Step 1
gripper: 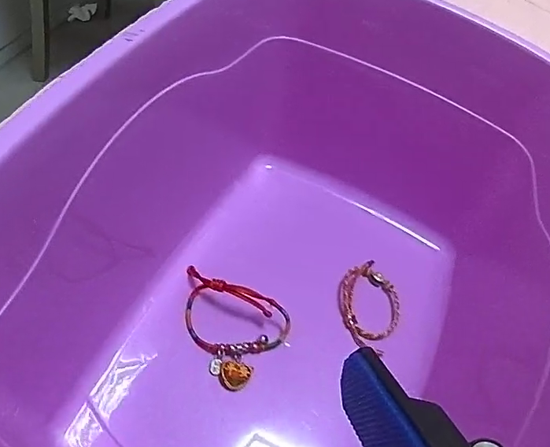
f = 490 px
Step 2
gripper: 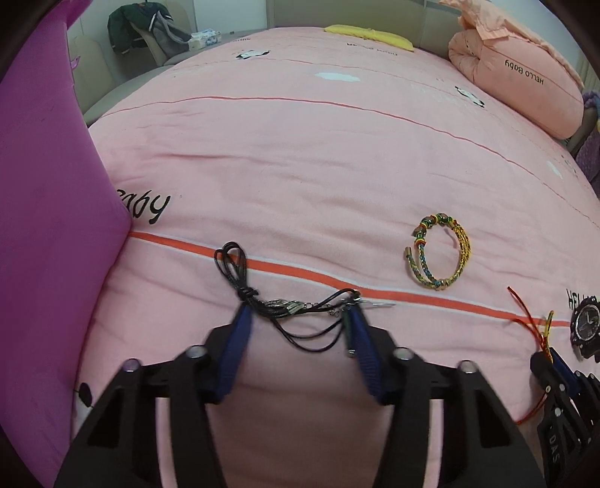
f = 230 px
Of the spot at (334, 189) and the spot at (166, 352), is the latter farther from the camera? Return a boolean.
false
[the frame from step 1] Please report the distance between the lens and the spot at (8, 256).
The depth of the spot at (8, 256) is 17.4 centimeters.
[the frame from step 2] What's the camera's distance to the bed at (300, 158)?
The z-distance from the camera to the bed at (300, 158) is 18.1 centimeters.
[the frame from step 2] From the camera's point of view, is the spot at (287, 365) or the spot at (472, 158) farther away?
Depth comparison of the spot at (472, 158) and the spot at (287, 365): the farther is the spot at (472, 158).
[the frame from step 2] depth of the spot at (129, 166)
The distance from the camera to the spot at (129, 166) is 18.1 centimeters.
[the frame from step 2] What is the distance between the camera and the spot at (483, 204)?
Relative to the camera, the spot at (483, 204) sits at a depth of 16.5 centimeters.
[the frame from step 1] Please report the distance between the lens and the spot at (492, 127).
The camera depth at the spot at (492, 127) is 32.4 centimeters.
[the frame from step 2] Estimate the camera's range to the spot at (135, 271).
From the lens, the spot at (135, 271) is about 12.5 centimeters away.
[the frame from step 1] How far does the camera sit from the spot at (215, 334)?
From where the picture was taken, the spot at (215, 334) is about 32.1 centimeters away.
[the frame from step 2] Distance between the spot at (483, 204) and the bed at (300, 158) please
The spot at (483, 204) and the bed at (300, 158) sit about 18.0 centimeters from each other.
